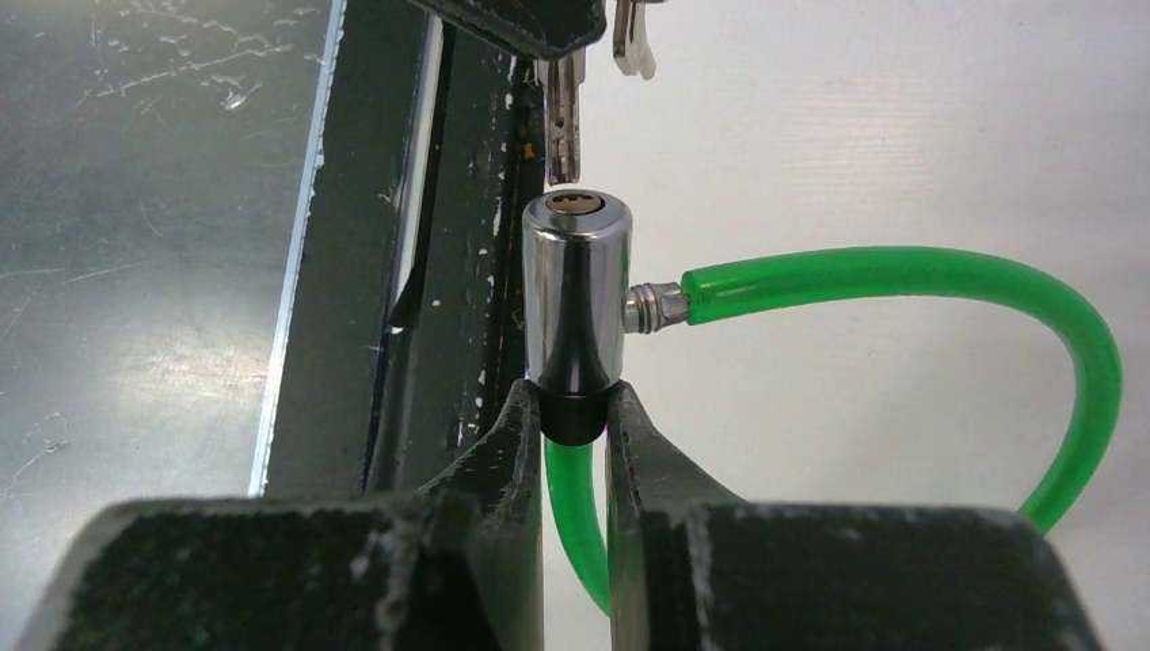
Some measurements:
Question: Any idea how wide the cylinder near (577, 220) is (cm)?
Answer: 2.0cm

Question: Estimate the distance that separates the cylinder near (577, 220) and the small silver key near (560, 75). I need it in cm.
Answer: 2.6cm

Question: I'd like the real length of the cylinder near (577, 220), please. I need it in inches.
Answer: 2.2in

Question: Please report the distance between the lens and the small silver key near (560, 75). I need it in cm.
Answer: 10.4cm

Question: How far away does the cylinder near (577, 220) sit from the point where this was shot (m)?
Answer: 0.107m

